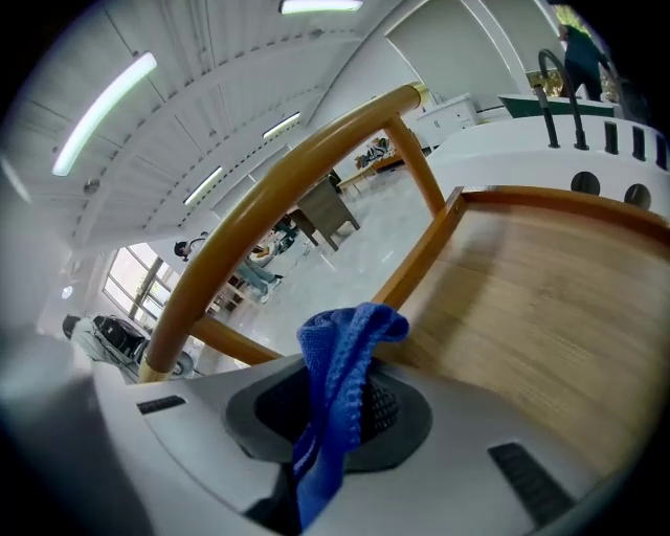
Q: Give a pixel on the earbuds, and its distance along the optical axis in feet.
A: No earbuds in this image.
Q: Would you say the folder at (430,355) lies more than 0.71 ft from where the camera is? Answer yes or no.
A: Can't see any folder.
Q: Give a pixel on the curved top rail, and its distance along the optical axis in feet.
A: (283,188), 0.3 ft
